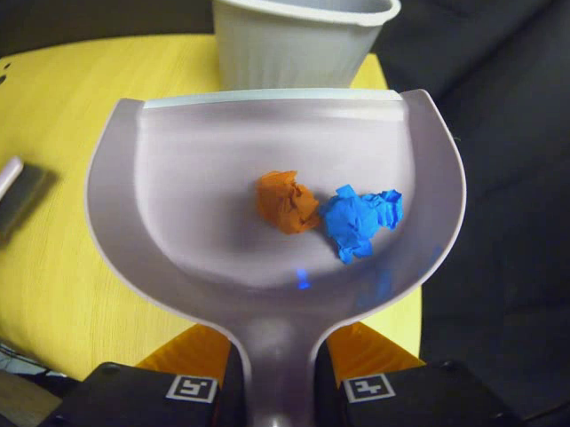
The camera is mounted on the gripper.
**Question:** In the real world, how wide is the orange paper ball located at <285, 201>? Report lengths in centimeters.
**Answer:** Roughly 3 cm.

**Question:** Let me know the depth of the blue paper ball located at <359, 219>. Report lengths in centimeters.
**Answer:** Roughly 15 cm.

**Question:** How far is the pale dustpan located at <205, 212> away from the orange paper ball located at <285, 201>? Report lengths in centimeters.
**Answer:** Roughly 5 cm.

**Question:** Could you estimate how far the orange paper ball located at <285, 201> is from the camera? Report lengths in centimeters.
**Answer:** Roughly 16 cm.

